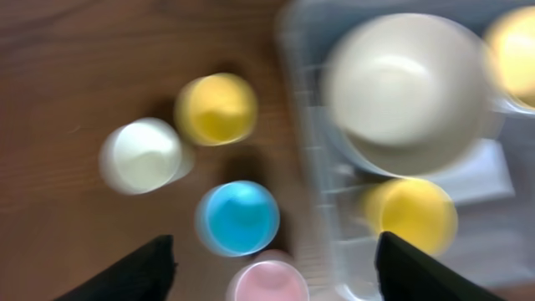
is the yellow cup at [216, 101] down or up from the blue cup at [236, 216] in the photo? one word answer
up
i want the pink cup at [268, 281] where the blue cup at [236, 216] is. how far left/right, up/down and forward/back in camera terms? In mm, please. Positive means right and up and forward.
-41, +60, +49
If I nudge the gripper to the left, will it move toward the yellow cup at [216, 101]? Write 1 for yes and 0 for no.
1
